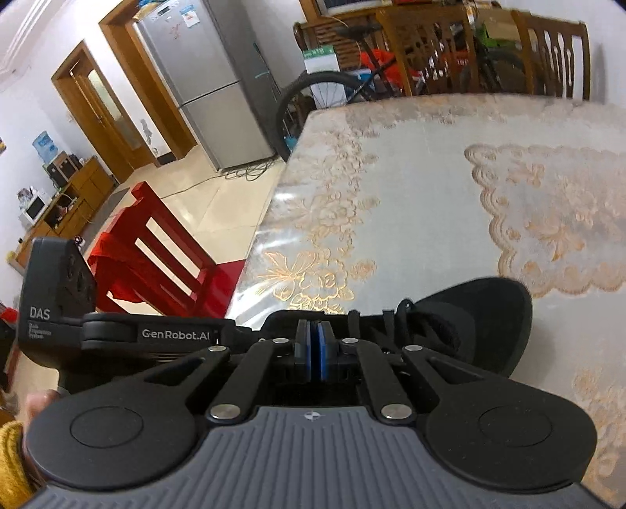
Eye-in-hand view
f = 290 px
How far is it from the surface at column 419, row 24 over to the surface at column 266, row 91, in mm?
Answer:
~1306 millimetres
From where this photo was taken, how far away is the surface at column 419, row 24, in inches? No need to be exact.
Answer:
Its depth is about 33 inches.
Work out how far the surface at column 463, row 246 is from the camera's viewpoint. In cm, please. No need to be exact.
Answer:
Approximately 31 centimetres.
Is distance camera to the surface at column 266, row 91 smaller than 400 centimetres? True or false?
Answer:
True.
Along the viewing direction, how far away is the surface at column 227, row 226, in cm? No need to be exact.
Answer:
Around 179 centimetres.
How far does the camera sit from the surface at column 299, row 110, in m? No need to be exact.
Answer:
Depth: 1.68 metres.
